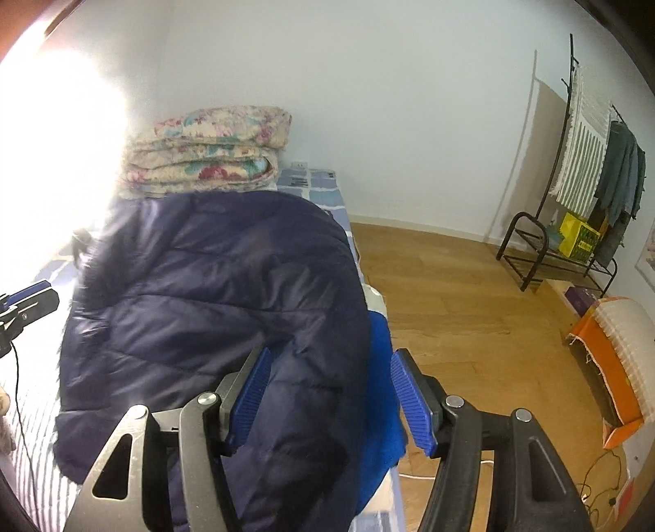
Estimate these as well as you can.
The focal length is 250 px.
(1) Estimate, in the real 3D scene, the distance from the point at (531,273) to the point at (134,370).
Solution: Approximately 166.5 centimeters.
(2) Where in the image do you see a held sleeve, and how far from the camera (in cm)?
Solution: Not in the image.
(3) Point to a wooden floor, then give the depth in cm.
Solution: (450,295), 104.9 centimeters
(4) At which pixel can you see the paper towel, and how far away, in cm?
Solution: Not visible.
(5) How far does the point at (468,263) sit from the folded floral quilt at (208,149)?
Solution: Approximately 139.5 centimeters.
